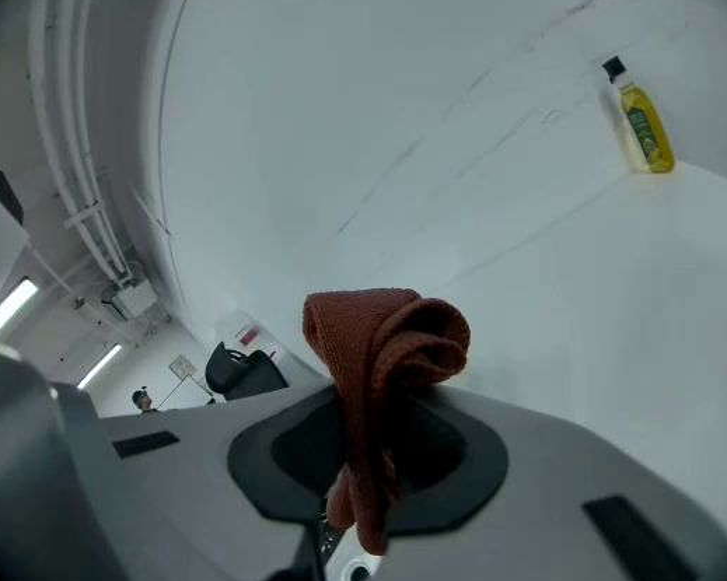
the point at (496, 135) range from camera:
20 centimetres
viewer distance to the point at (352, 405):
9 centimetres
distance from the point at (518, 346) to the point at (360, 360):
35 centimetres
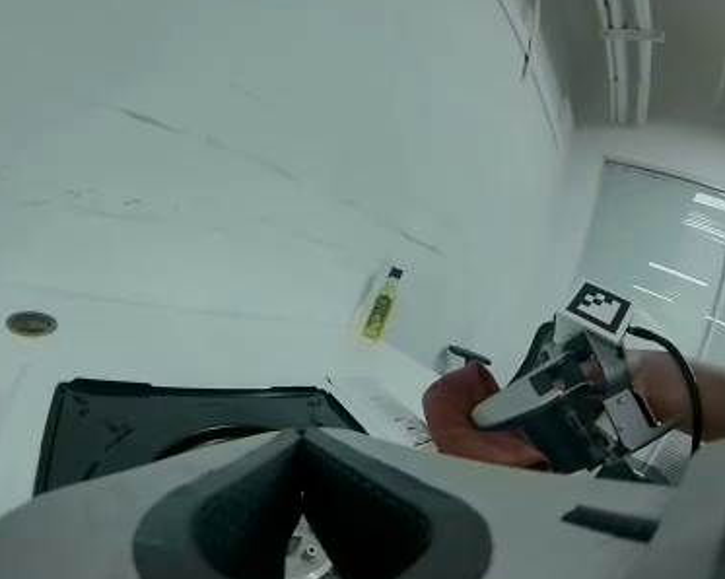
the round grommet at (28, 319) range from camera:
23 centimetres
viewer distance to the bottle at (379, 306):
83 centimetres
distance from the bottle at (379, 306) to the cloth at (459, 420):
57 centimetres
